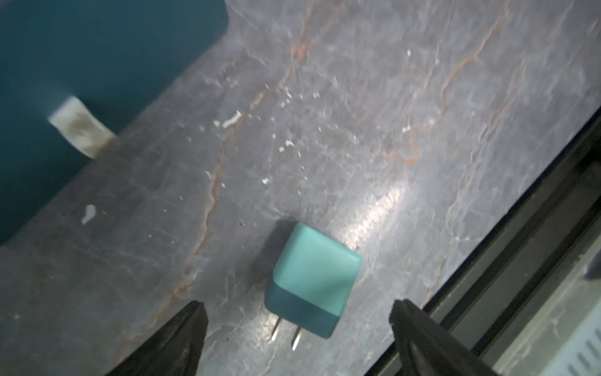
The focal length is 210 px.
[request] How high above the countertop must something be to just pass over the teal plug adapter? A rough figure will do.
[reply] 3 centimetres
